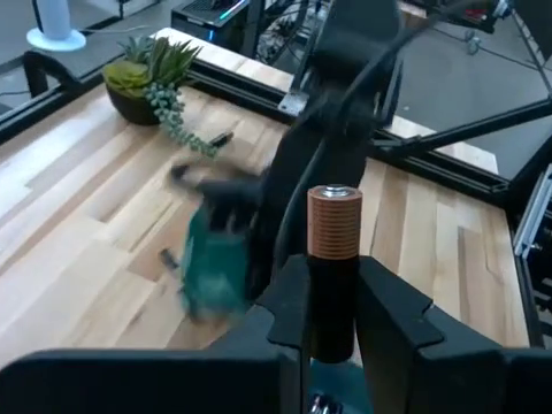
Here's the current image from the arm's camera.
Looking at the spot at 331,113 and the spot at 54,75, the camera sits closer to the spot at 331,113.
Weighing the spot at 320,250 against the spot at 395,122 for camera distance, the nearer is the spot at 320,250.
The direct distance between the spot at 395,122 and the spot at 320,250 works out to 28.0 inches.
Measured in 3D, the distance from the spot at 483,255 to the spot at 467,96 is 119.3 inches.
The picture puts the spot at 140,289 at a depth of 15.9 inches.
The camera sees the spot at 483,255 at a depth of 21.4 inches.
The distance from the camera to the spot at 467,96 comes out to 120.8 inches.
